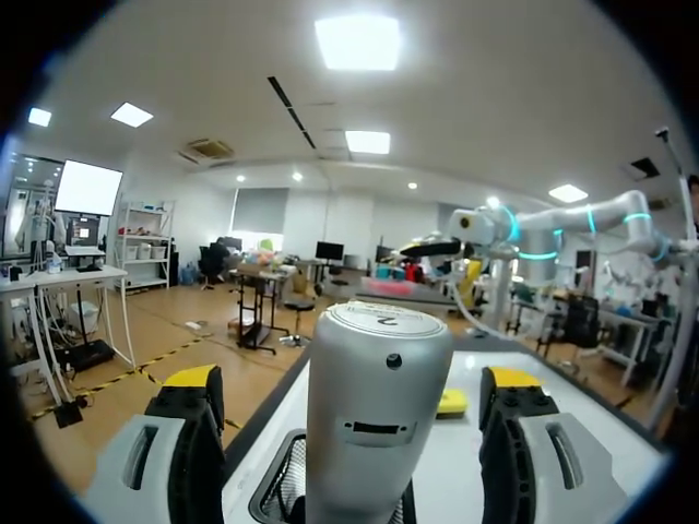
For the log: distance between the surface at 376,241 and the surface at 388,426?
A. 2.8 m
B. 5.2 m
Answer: B. 5.2 m
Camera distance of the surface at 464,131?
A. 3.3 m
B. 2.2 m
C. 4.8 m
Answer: B. 2.2 m
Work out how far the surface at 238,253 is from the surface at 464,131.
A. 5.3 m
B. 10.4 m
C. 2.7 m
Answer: A. 5.3 m
